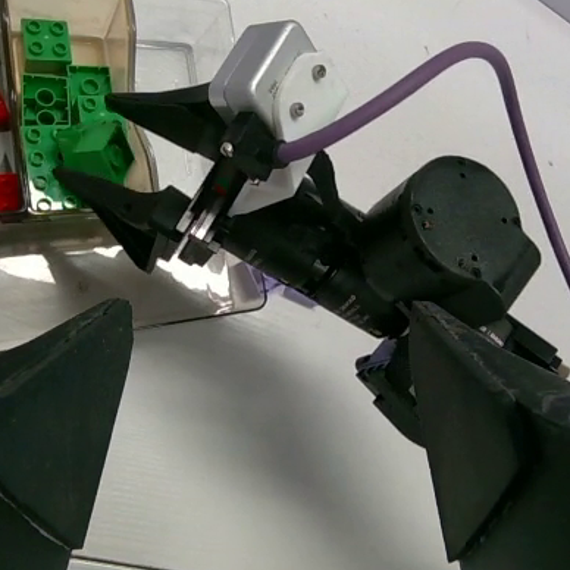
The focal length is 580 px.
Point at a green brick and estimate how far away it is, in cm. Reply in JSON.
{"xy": [46, 44], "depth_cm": 41.0}
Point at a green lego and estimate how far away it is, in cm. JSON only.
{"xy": [96, 147], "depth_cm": 35.7}
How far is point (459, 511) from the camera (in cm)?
10.5
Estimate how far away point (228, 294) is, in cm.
46.3
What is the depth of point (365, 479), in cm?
48.8
